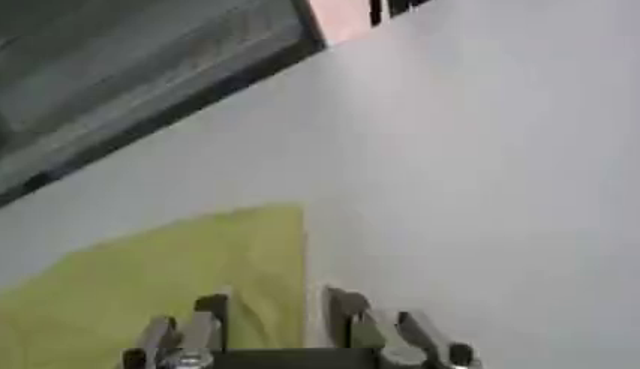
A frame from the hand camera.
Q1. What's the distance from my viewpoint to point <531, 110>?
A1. about 29.9cm

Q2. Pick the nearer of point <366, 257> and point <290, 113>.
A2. point <366, 257>

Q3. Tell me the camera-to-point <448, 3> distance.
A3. about 48.6cm

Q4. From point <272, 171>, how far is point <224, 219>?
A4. about 5.6cm

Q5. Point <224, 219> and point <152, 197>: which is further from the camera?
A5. point <152, 197>

